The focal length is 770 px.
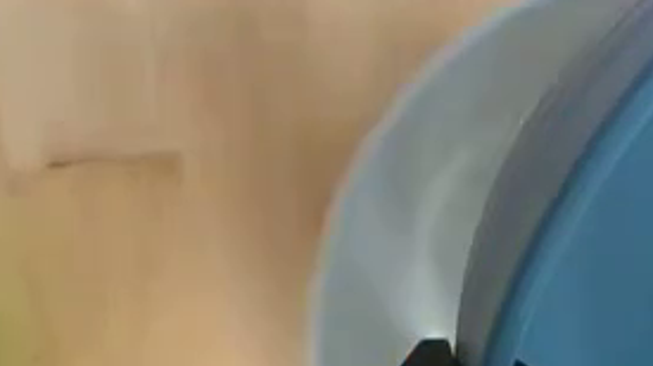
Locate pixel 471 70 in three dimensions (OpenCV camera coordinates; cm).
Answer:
(4.0, -3.1, 21.5)

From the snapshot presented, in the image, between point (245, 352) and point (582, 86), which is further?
point (245, 352)

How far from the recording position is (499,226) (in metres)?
0.091

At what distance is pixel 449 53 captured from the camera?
8.41 inches

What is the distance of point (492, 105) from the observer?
0.718 ft

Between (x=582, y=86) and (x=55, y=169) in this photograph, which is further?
(x=55, y=169)

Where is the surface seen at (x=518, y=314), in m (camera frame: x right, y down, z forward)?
(0.020, 0.014, 0.078)

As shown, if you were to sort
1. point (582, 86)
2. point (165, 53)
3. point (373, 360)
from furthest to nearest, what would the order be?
point (373, 360) → point (165, 53) → point (582, 86)

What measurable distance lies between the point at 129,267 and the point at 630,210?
14.4cm

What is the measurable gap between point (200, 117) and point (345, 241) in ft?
0.169

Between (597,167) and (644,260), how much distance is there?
46 millimetres

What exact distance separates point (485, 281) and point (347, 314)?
0.452 ft

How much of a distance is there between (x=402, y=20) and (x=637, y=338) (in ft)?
0.396

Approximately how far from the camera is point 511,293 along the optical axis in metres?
0.078

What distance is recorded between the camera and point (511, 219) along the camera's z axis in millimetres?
87

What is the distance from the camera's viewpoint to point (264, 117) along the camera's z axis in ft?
0.694

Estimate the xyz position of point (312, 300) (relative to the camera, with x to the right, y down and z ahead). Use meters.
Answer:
(-0.004, 0.033, 0.220)

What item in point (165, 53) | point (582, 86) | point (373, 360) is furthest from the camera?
point (373, 360)

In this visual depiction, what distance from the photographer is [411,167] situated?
0.218 m

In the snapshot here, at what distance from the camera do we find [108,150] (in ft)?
0.681

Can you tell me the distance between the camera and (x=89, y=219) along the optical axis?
0.210m

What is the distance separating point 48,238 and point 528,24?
14.1cm
